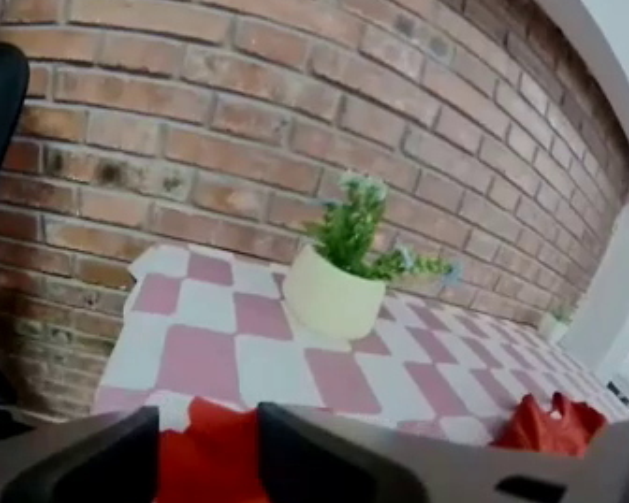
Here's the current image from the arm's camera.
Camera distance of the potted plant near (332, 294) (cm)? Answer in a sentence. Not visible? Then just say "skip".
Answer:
Relative to the camera, the potted plant near (332, 294) sits at a depth of 31.8 cm.
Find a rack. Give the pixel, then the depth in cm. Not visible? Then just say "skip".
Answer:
skip
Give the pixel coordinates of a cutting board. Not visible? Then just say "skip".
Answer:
skip
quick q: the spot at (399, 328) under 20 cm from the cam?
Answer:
No.
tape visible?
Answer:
No.
